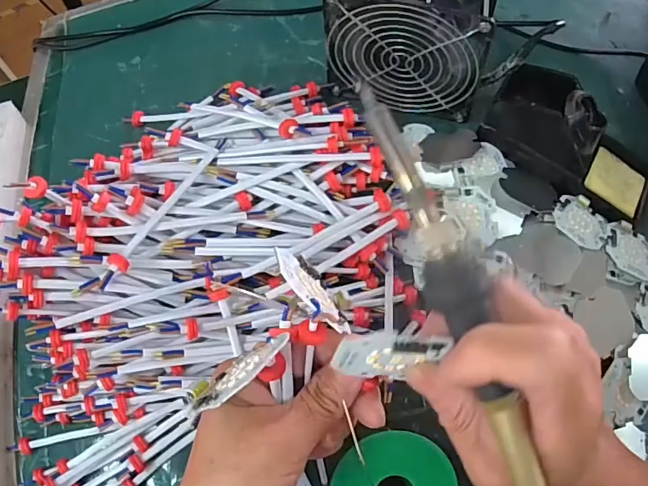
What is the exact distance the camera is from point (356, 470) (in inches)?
9.69

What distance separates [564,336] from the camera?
0.142 m

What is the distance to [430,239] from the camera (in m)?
0.363

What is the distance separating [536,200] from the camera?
0.371 m

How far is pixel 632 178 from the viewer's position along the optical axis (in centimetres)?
38.7

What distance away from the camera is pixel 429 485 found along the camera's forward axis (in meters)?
0.242

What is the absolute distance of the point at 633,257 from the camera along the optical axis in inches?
13.67

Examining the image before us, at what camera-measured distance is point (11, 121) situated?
41.0 cm

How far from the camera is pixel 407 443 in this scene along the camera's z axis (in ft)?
0.821
